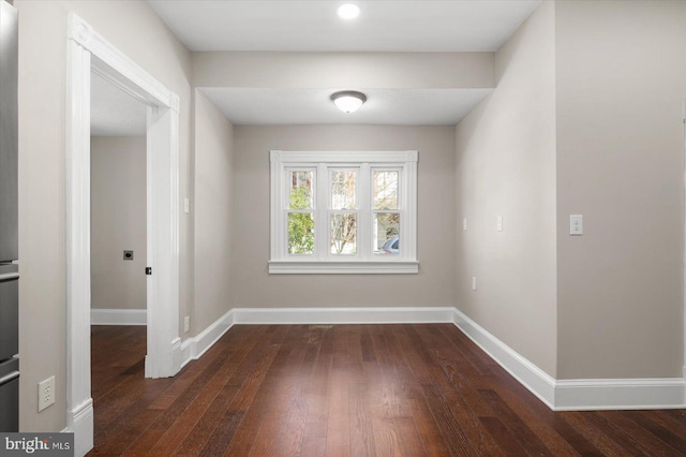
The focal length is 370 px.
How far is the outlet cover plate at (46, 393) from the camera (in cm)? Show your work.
Opposite edges: (54, 375), (38, 412)
Actual size ≈ 18.1 cm
Size in pixels = √((54 − 38)² + (412 − 375)²) = 40 px
Distance = focal length × actual size / size in pixels = 370 × 18.1 / 40 = 167.4 cm
